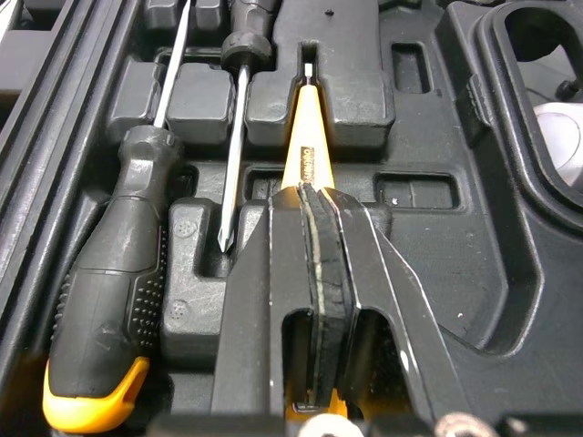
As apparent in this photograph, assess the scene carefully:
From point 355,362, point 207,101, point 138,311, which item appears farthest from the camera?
point 207,101

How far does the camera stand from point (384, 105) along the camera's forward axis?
0.381 feet

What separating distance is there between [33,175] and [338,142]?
0.10 m

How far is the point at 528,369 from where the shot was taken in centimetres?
8.5

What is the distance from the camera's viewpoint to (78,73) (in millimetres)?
127

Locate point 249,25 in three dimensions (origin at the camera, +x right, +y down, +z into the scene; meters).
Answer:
(-0.017, -0.073, 0.135)

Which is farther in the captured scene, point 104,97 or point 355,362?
point 104,97

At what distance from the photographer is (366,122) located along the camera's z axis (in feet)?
0.37

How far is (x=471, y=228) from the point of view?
0.361ft

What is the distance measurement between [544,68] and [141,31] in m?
0.16

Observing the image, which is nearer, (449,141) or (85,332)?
(85,332)

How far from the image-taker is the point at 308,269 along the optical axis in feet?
0.20

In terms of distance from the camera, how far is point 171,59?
5.23 inches

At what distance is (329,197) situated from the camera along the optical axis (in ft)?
0.27

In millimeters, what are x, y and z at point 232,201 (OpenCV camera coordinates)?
(-18, -5, 110)

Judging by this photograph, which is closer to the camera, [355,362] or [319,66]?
[355,362]

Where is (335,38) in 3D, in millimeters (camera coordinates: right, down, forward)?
(16, -67, 134)

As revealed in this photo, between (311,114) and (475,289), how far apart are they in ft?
0.24

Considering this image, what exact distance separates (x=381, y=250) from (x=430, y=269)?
0.145 ft

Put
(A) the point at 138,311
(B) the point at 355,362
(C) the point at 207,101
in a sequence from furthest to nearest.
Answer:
(C) the point at 207,101, (A) the point at 138,311, (B) the point at 355,362

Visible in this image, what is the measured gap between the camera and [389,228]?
0.341 ft

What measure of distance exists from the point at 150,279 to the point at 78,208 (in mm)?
37

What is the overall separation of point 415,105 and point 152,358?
0.398ft
